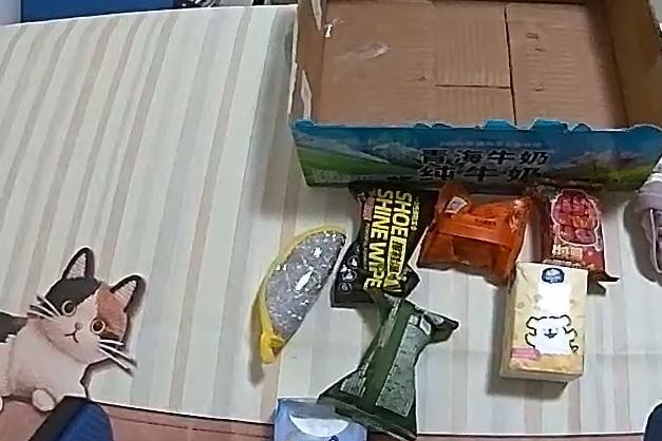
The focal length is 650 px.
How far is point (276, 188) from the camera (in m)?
0.60
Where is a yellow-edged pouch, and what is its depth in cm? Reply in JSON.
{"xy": [295, 288], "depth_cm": 52.4}
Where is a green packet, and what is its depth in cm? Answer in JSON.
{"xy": [389, 369], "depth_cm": 47.2}
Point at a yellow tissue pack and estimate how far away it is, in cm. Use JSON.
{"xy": [542, 334], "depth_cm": 48.7}
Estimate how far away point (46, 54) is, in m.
0.69
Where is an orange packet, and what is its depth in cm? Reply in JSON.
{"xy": [474, 228], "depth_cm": 53.4}
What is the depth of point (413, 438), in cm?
47.3
